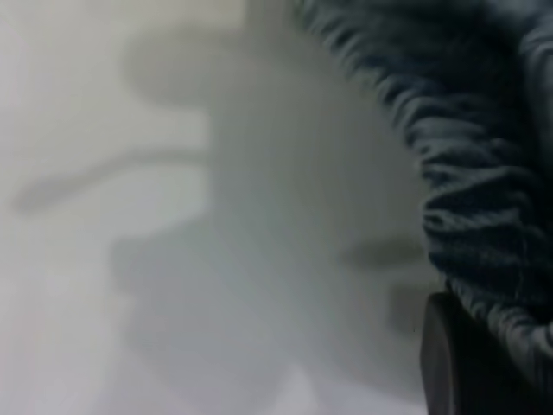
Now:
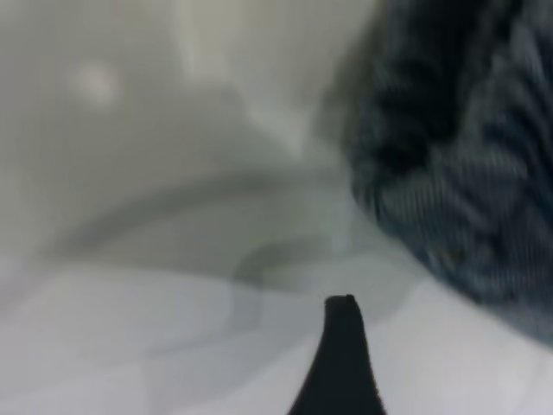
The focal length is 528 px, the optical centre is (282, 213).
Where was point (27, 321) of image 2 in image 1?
out of view
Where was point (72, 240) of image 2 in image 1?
out of view
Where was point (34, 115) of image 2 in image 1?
out of view
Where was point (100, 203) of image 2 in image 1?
out of view
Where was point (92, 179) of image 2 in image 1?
out of view
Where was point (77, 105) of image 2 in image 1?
out of view
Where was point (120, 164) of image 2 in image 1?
out of view
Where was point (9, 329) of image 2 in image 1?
out of view
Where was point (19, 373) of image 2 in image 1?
out of view
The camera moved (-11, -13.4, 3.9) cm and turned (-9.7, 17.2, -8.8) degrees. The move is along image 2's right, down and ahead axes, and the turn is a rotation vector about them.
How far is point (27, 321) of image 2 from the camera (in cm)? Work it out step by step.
In image 1: out of view, so can't triangulate
Estimated depth ≈ 11.5 cm
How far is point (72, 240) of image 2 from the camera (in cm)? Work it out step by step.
In image 1: out of view, so can't triangulate
Estimated depth ≈ 11.4 cm
